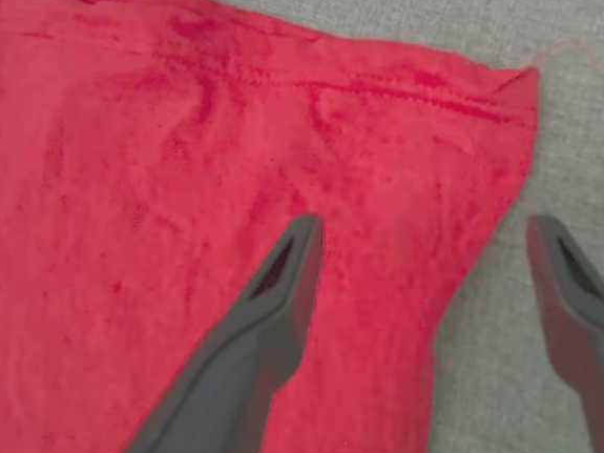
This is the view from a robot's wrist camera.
i need the depth for the stitched hem @ column 219, row 63
(Unit: centimeters)
17.7 centimeters
Which object, the surface at column 602, row 432 or the surface at column 90, row 420, has more distance to the camera?
the surface at column 90, row 420
Depth estimate for the surface at column 522, row 366, please. (Unit: centimeters)
13.4 centimeters
Along the viewing direction, how far away is the surface at column 212, row 263 in centimeters?
16.3 centimeters
Estimate depth: the surface at column 586, row 79. (Unit: centimeters)
14.2 centimeters
